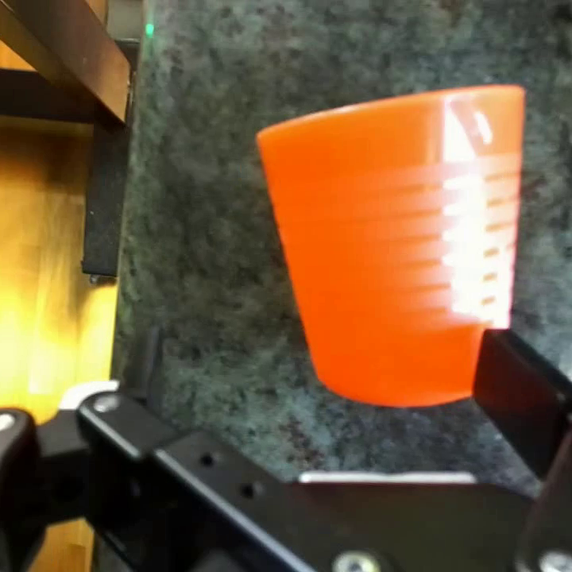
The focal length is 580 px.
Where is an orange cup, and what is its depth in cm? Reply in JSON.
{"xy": [394, 254], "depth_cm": 15.4}
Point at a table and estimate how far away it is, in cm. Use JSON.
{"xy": [203, 199], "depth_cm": 22.4}
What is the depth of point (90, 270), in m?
1.063
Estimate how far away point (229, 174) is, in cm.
22.3
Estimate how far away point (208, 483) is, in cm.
8.5
